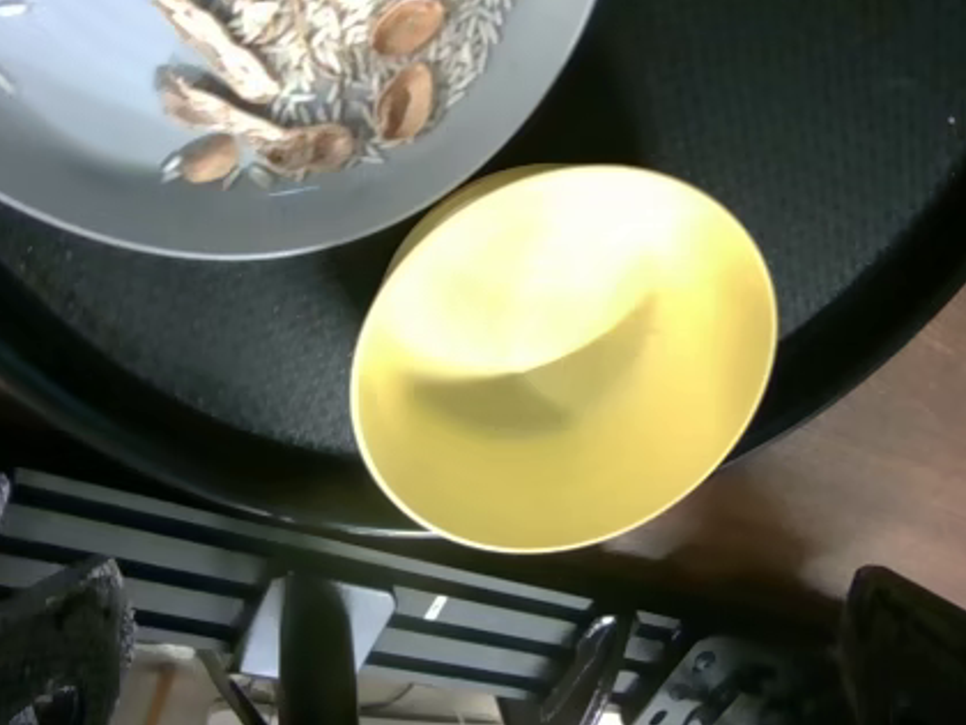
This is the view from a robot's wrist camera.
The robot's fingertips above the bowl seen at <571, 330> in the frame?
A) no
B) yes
A) no
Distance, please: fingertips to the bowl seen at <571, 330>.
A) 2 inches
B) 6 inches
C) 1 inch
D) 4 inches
B) 6 inches
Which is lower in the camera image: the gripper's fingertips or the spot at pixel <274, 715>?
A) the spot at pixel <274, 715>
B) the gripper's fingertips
A) the spot at pixel <274, 715>
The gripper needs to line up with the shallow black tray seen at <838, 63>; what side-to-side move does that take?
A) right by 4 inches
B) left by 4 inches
A) right by 4 inches
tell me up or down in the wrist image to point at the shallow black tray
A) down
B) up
B) up
